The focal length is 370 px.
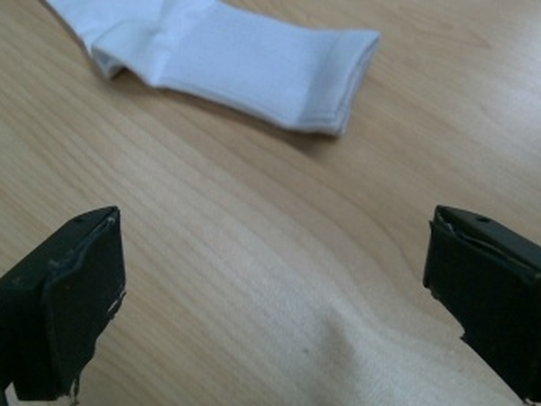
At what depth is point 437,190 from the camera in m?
0.183

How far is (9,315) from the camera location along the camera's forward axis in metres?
0.059

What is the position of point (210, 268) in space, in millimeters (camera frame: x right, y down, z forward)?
(-26, 28, 156)

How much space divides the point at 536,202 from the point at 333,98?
0.108 m

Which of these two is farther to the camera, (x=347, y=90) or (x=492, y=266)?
(x=347, y=90)

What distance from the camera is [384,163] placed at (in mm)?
188

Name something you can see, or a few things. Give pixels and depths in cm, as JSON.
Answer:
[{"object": "sock", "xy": [239, 65], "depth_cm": 20.0}]

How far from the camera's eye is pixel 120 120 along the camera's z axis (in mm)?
190

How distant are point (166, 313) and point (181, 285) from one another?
1.3 cm

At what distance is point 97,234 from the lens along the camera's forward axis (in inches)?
3.08

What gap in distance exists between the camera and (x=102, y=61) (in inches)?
7.65

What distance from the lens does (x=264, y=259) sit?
6.28 inches

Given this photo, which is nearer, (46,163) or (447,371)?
(447,371)

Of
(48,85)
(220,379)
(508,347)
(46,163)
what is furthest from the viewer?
(48,85)

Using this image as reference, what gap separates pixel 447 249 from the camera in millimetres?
90

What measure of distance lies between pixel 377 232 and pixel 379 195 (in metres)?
0.020

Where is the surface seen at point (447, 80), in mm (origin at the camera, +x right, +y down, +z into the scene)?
(101, -71, 219)

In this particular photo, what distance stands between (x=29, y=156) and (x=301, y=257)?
0.144 m
